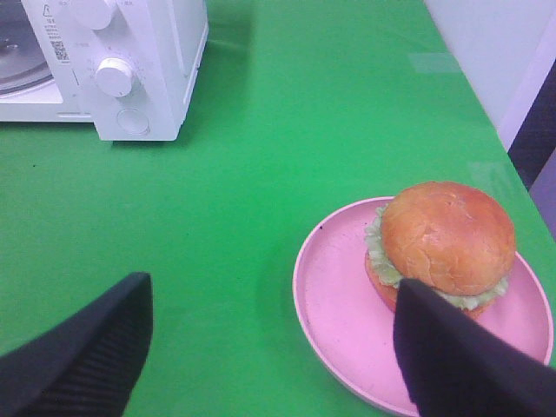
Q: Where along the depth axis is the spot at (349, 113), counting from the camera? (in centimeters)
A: The depth is 57.8 cm.
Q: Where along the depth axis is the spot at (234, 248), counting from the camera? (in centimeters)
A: The depth is 43.0 cm.
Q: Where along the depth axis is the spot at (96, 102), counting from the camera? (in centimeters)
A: The depth is 47.9 cm.
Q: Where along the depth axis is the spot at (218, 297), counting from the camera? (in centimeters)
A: The depth is 39.3 cm.
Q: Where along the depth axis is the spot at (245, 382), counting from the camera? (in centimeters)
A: The depth is 34.3 cm.
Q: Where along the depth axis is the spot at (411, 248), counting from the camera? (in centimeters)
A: The depth is 32.6 cm.
